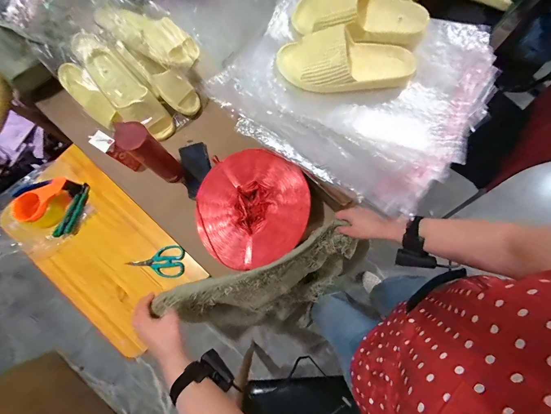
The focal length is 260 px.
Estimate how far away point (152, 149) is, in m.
0.614
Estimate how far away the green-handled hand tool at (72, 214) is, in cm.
73.3
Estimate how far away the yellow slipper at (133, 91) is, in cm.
69.2
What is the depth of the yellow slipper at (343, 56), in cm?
45.2
